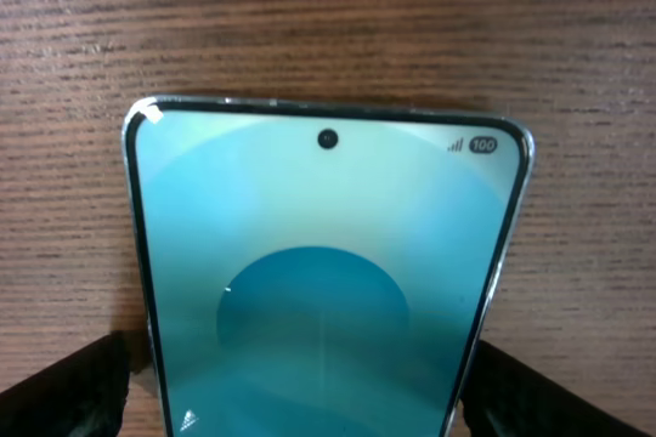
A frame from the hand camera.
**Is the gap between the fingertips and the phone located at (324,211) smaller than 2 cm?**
No.

